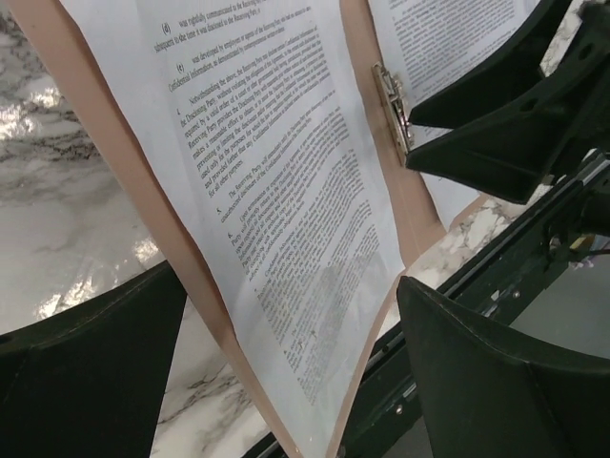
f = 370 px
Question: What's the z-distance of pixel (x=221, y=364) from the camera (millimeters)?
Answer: 316 mm

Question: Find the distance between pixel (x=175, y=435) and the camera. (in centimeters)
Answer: 31.0 cm

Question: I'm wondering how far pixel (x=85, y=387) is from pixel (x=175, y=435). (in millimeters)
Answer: 273 mm

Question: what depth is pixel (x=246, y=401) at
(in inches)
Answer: 13.3 in

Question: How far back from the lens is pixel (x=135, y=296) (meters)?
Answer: 0.113 m

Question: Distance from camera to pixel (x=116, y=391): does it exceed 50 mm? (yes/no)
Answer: yes

